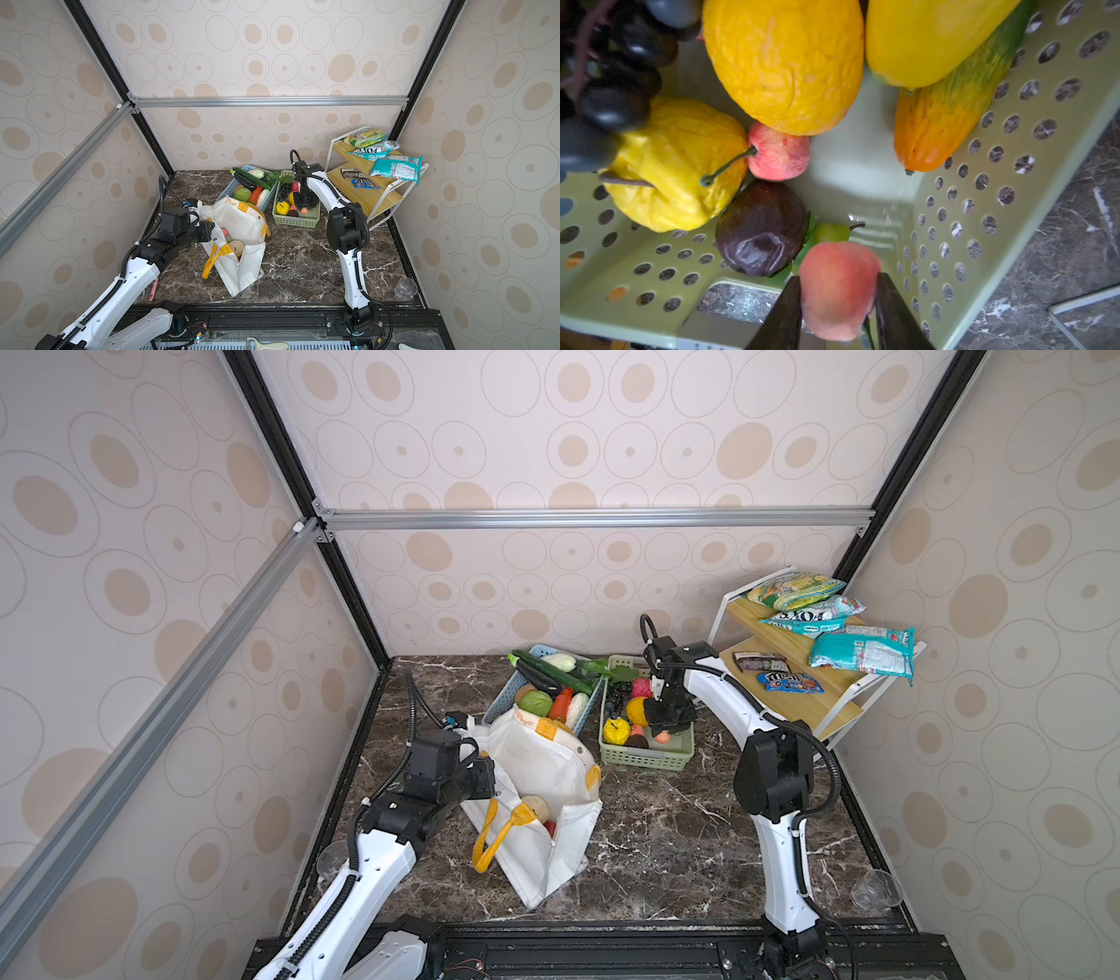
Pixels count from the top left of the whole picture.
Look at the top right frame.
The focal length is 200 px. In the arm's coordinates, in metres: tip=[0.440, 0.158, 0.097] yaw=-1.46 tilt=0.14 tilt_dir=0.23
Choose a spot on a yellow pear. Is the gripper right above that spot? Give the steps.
Yellow pear: at (675, 176)
Going straight down, the gripper lands at: (837, 285)
Offset right in the image ≈ -0.076 m
Offset up in the image ≈ 0.048 m
Image right, in the arm's axes = (cos(yaw), sin(yaw)) = (cos(-1.46), sin(-1.46)) = (0.111, -0.994)
Image up, in the arm's axes = (-sin(yaw), cos(yaw)) = (0.994, 0.111)
Move = offset right * image right + offset up * image up = -0.076 * (0.111, -0.994) + 0.048 * (0.994, 0.111) = (0.039, 0.081) m
New position = tip + move = (0.440, 0.158) + (0.039, 0.081) = (0.479, 0.239) m
Distance to move = sqrt(0.039^2 + 0.081^2) = 0.090 m
Lined up (within 0.02 m)? 0.090 >= 0.02, so no
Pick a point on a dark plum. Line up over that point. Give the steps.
Dark plum: at (761, 226)
Going straight down, the gripper lands at: (837, 285)
Offset right in the image ≈ -0.045 m
Offset up in the image ≈ 0.014 m
Image right, in the arm's axes = (cos(yaw), sin(yaw)) = (cos(-1.46), sin(-1.46)) = (0.111, -0.994)
Image up, in the arm's axes = (-sin(yaw), cos(yaw)) = (0.994, 0.111)
Move = offset right * image right + offset up * image up = -0.045 * (0.111, -0.994) + 0.014 * (0.994, 0.111) = (0.009, 0.046) m
New position = tip + move = (0.440, 0.158) + (0.009, 0.046) = (0.449, 0.204) m
Distance to move = sqrt(0.009^2 + 0.046^2) = 0.047 m
Lined up before the move (within 0.02 m)? 0.047 >= 0.02, so no
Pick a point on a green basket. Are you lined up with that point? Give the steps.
Green basket: at (1014, 181)
Going straight down, the gripper lands at: (837, 285)
Offset right in the image ≈ 0.073 m
Offset up in the image ≈ 0.049 m
Image right, in the arm's axes = (cos(yaw), sin(yaw)) = (cos(-1.46), sin(-1.46)) = (0.111, -0.994)
Image up, in the arm's axes = (-sin(yaw), cos(yaw)) = (0.994, 0.111)
Move = offset right * image right + offset up * image up = 0.073 * (0.111, -0.994) + 0.049 * (0.994, 0.111) = (0.057, -0.067) m
New position = tip + move = (0.440, 0.158) + (0.057, -0.067) = (0.497, 0.091) m
Distance to move = sqrt(0.057^2 + (-0.067)^2) = 0.088 m
Lined up (within 0.02 m)? 0.088 >= 0.02, so no
